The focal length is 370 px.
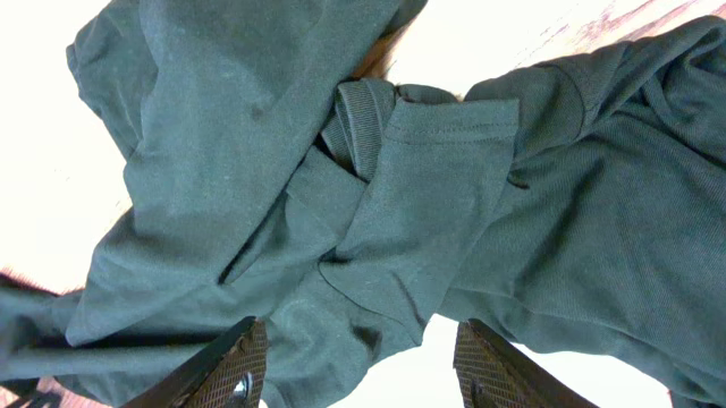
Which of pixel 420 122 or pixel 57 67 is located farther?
pixel 57 67

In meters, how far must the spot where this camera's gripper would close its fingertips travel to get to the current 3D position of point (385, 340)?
0.19

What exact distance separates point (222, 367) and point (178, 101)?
212 mm

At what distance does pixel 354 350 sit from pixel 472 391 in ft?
0.63

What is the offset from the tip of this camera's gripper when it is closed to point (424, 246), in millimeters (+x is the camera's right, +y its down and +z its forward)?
(34, -12, 99)

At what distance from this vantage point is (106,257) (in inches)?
11.63

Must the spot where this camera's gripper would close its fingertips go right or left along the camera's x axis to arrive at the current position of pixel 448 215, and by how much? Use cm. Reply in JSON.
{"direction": "right", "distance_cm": 4.5}

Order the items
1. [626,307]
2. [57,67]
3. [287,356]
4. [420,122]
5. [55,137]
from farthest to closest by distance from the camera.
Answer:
1. [55,137]
2. [57,67]
3. [287,356]
4. [626,307]
5. [420,122]

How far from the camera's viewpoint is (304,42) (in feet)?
0.67

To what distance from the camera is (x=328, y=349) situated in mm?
272

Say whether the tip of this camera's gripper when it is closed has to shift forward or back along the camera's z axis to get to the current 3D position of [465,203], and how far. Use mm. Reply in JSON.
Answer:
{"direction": "forward", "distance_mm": 85}

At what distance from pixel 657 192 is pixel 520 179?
0.226ft

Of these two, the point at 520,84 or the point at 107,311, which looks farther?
the point at 107,311

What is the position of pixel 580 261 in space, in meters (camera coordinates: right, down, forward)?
(0.128, 0.034, 0.213)

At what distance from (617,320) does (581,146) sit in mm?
105

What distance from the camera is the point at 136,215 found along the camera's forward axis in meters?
0.30

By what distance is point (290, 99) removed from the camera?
191 mm

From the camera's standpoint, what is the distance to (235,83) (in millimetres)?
207

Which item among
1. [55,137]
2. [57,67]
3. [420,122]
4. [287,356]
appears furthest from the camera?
[55,137]

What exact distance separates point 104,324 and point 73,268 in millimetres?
90

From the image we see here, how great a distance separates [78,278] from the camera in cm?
38.4

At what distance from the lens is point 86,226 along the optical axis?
0.36 metres

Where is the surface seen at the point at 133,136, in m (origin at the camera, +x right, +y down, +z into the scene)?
(-0.184, -0.054, 0.297)

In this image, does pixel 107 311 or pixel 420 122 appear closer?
pixel 420 122

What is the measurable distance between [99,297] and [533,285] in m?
0.36

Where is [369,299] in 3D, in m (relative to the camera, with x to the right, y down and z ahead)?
(0.006, 0.061, 0.233)

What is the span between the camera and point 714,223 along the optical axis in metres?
0.19
